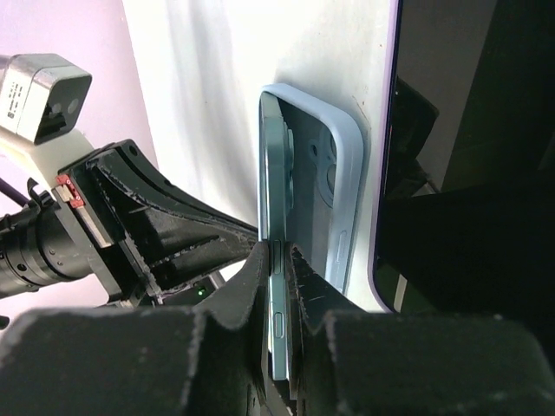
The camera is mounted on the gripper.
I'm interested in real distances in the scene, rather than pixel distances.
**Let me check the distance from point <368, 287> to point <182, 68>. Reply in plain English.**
Straight line: 269 mm.

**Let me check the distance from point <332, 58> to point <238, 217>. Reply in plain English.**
Straight line: 182 mm.

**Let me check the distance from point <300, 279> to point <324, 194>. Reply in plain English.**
Straight line: 75 mm.

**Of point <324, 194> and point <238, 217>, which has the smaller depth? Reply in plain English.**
Point <324, 194> is closer.

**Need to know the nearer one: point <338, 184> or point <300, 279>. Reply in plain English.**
Point <300, 279> is the nearer one.

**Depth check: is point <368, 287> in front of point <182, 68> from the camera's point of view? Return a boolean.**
true

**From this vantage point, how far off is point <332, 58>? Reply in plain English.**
133 mm, roughly.

